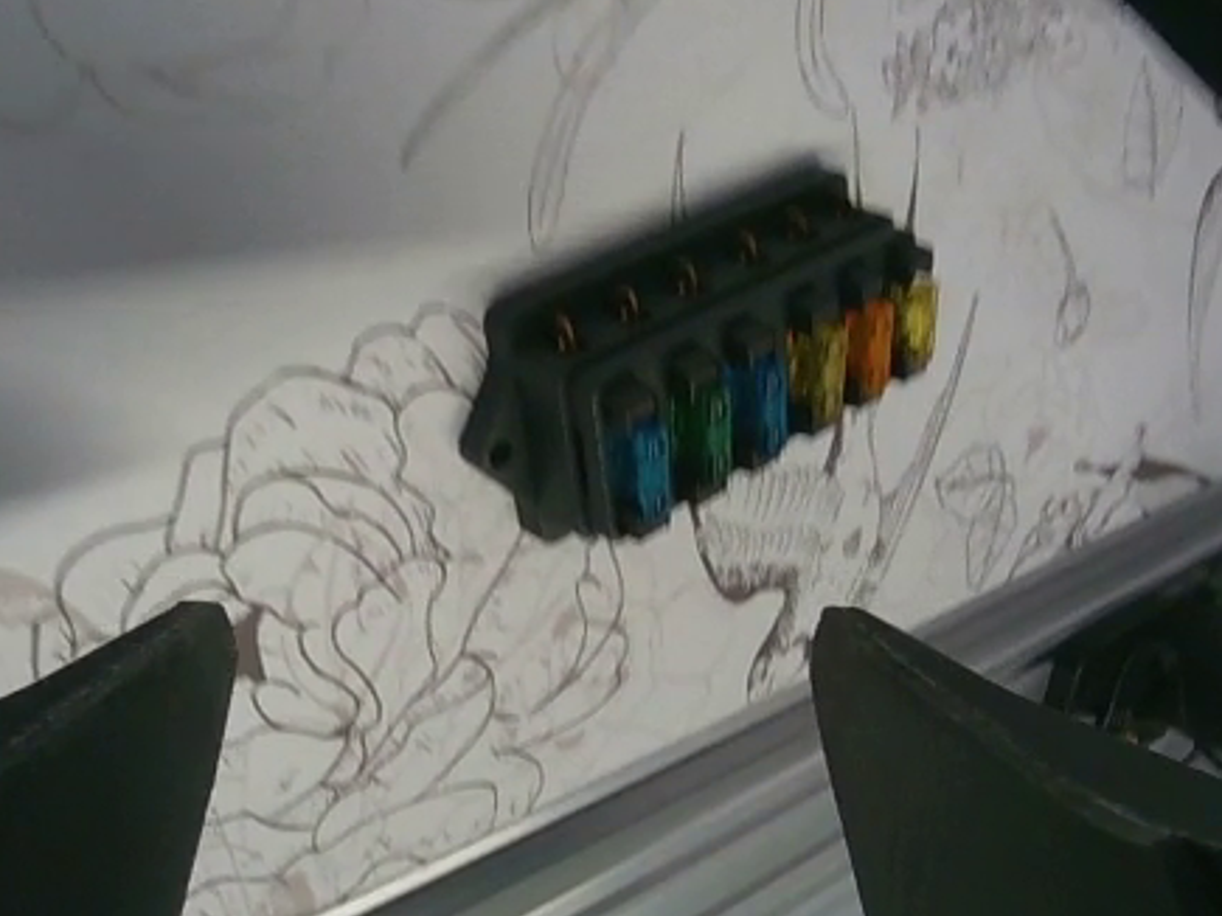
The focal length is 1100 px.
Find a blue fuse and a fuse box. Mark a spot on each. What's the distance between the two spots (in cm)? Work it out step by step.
Blue fuse: pixel (639, 462), depth: about 19.4 cm
Fuse box: pixel (658, 363), depth: about 19.7 cm
Offset in the image plane: about 1.8 cm
Depth offset = 19.7 - 19.4 = 0.3 cm
Distance = sqrt(offset in the image plane^2 + depth offset^2) = sqrt(1.8^2 + 0.3^2) = 1.8 cm
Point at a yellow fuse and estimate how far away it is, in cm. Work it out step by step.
Location: (914, 341)
Edges: (914, 276), (914, 375)
Size in pixels = 375 - 276 = 99 px
Real size: about 2.1 cm
Depth = focal length * real size / size in pixels = 1100 * 2.1 / 99 = 23.3 cm
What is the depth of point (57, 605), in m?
0.173
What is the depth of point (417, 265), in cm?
19.0
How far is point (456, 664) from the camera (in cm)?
23.2
